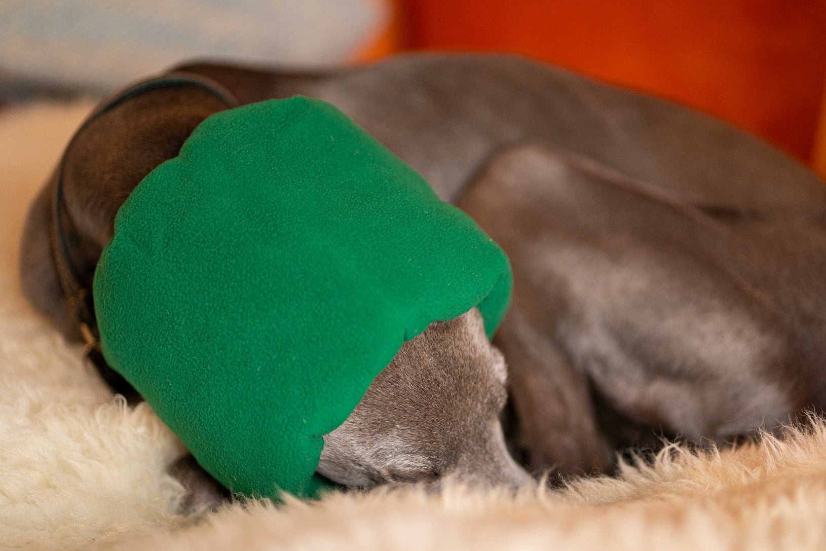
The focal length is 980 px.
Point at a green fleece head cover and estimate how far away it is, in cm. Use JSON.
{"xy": [280, 286], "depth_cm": 32.4}
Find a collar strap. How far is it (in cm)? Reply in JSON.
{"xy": [64, 223], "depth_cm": 41.3}
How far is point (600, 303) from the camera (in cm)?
49.2
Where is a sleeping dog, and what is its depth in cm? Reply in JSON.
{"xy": [590, 255], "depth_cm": 50.0}
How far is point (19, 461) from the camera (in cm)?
35.6
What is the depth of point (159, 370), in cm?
33.7
